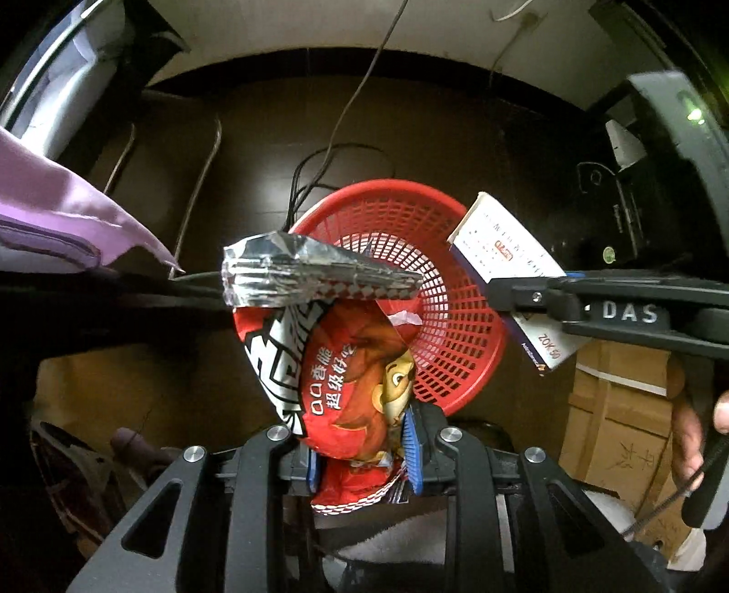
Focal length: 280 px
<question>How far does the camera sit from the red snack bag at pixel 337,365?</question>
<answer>roughly 3.1 inches</answer>
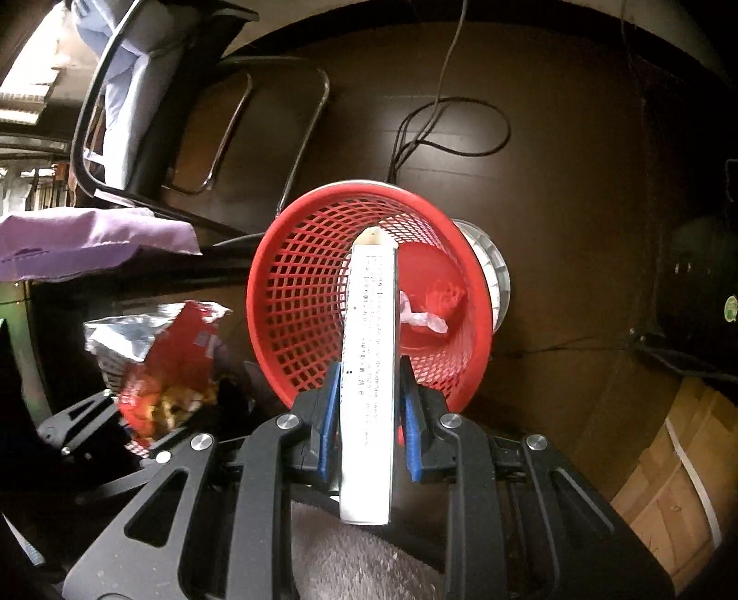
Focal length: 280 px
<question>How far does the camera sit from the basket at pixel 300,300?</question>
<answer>roughly 11.6 inches</answer>
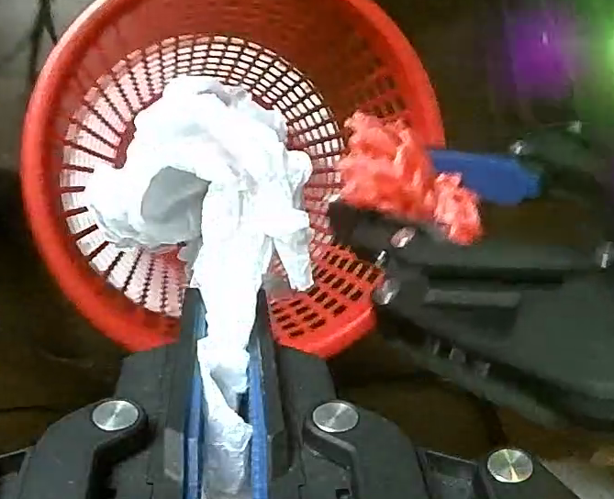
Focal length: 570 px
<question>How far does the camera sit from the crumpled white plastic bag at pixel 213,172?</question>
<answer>roughly 5.1 inches</answer>
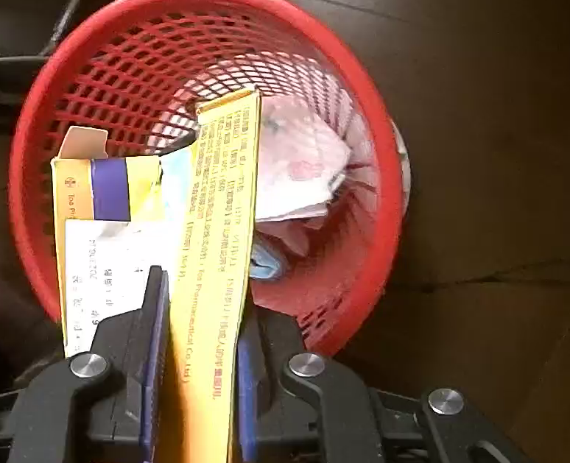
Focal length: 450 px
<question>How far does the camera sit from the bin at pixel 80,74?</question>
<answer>roughly 8.8 inches</answer>
